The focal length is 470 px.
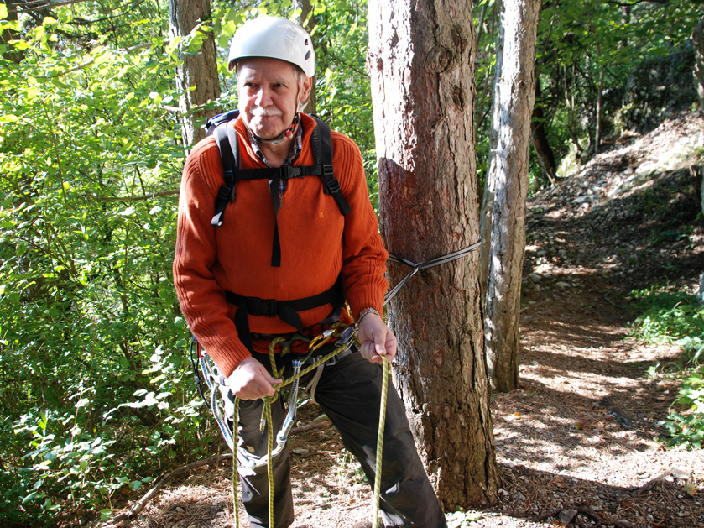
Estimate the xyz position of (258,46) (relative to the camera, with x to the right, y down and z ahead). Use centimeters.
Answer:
(-36, -83, 181)

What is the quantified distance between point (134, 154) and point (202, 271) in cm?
215

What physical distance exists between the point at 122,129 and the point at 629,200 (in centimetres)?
926

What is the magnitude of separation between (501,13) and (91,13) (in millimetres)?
8490

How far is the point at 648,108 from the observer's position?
10819mm

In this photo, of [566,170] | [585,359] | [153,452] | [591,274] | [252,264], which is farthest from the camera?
[566,170]

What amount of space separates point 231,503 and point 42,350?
6.53ft

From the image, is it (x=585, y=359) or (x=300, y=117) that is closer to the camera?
(x=300, y=117)

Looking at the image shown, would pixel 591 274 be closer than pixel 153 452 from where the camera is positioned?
No

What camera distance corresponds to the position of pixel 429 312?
2410 mm

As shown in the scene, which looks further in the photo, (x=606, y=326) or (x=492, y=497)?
(x=606, y=326)

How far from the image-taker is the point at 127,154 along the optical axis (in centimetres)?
361

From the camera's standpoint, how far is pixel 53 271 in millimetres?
3866

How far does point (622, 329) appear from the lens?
20.9ft

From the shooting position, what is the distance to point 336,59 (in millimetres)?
5384

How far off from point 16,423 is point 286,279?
285 cm

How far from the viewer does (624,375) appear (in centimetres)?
486

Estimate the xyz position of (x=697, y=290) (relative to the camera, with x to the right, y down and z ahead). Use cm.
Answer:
(493, 37, 660)

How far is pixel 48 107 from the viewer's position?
369 centimetres

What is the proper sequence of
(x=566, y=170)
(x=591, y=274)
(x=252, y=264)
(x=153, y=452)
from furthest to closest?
(x=566, y=170) → (x=591, y=274) → (x=153, y=452) → (x=252, y=264)

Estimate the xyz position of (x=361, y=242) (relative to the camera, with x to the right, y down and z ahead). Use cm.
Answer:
(4, -9, 204)

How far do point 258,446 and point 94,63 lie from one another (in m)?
3.11

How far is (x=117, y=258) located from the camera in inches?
145
